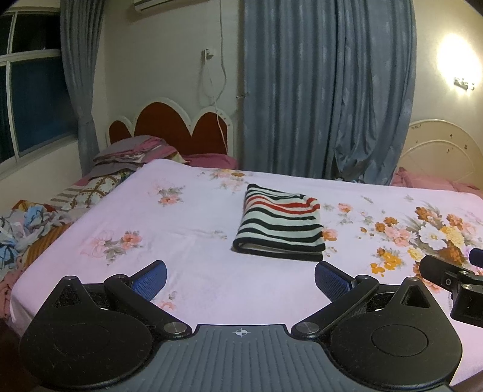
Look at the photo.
Operator: Width across the striped garment at 281,225, please. A rough figure will do.
Robot: 21 cm
Operator: Need the closer of the pink floral bed sheet at 187,241 and the red headboard at 172,127 to the camera.
Robot: The closer one is the pink floral bed sheet.
Operator: camera to the striped garment at 281,225 distance pls
A rough figure will do.
Robot: 57 cm or so.
